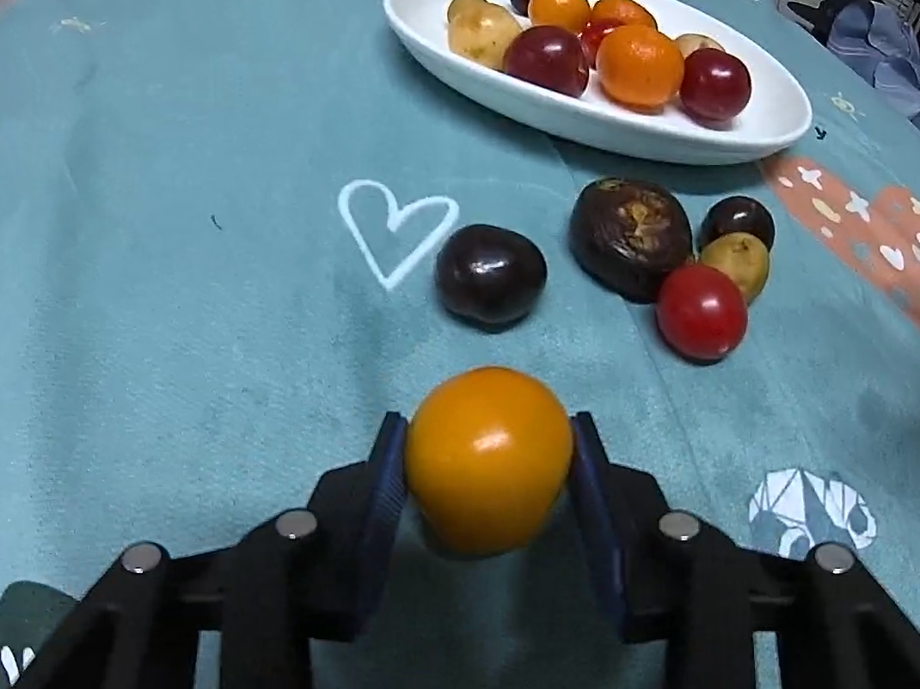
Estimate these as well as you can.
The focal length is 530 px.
In the comparison between the cloth and the orange, the closer to the camera is the orange.
The span of the orange from edge to edge is 3.4 centimeters.
